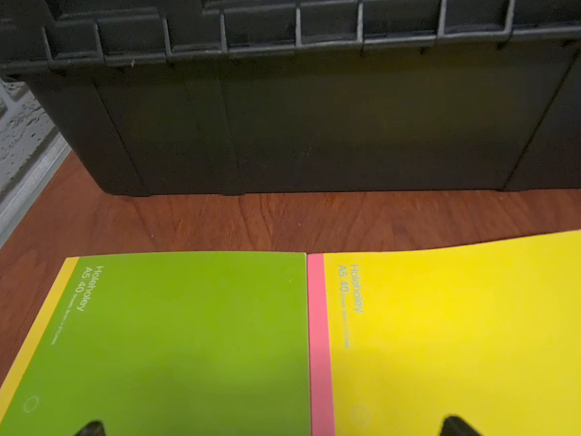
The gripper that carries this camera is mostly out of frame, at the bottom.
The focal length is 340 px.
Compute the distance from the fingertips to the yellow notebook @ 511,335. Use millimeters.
~124 mm
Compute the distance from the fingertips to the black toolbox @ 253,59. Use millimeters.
~141 mm
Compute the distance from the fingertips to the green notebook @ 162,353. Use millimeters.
~94 mm
